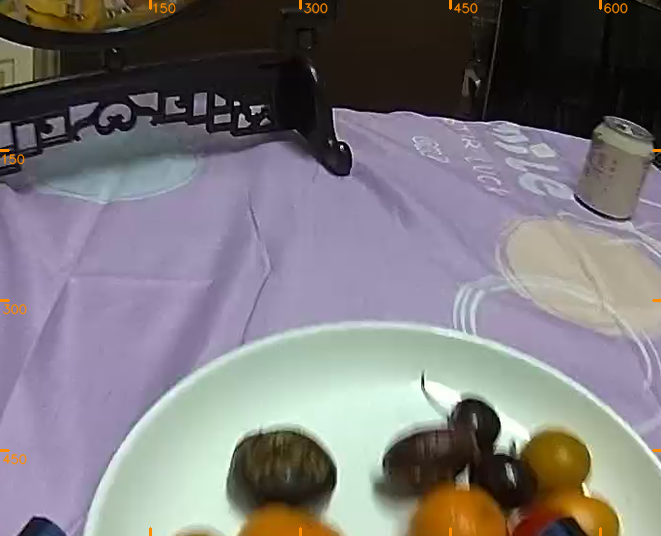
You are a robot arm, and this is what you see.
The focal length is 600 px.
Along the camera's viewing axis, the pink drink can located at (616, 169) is 51.6 cm out.
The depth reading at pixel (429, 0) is 111.0 cm.
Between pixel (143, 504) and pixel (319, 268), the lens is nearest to pixel (143, 504).
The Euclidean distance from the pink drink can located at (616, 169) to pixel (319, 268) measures 32.0 cm.
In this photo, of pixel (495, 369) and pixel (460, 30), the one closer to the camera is pixel (495, 369).
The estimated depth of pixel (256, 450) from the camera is 22.8 cm.
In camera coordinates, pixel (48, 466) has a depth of 23.9 cm.
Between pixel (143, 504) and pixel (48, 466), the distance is 6.4 cm.
